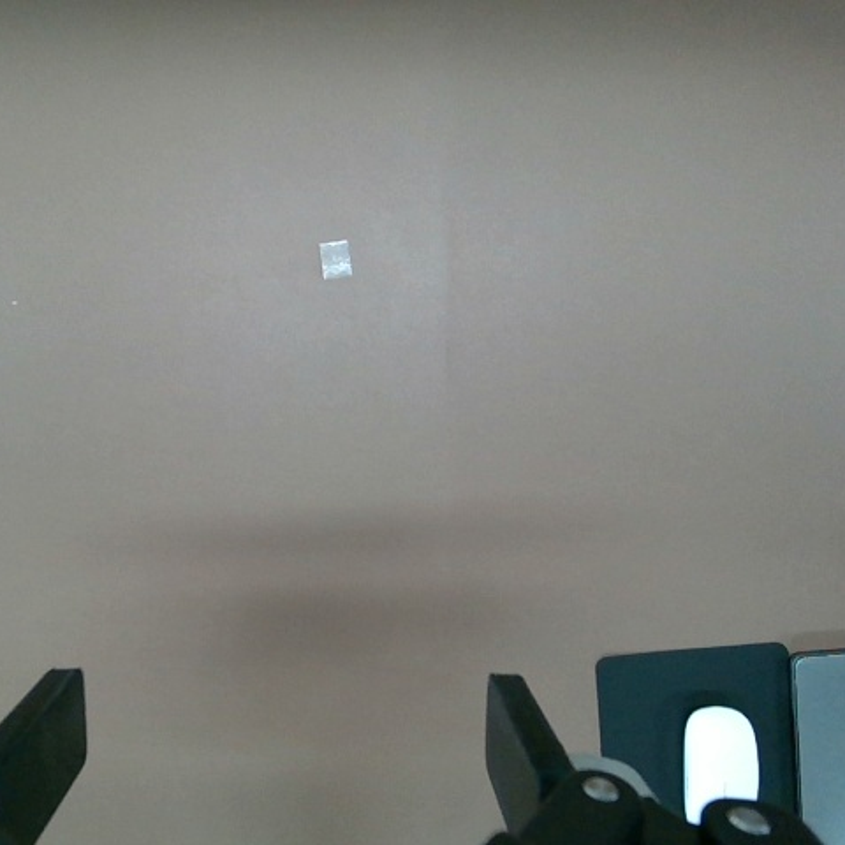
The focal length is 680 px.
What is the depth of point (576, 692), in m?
0.592
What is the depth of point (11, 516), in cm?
60.6
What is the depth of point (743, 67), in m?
0.539
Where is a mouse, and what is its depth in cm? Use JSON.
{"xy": [717, 761], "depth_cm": 57.7}
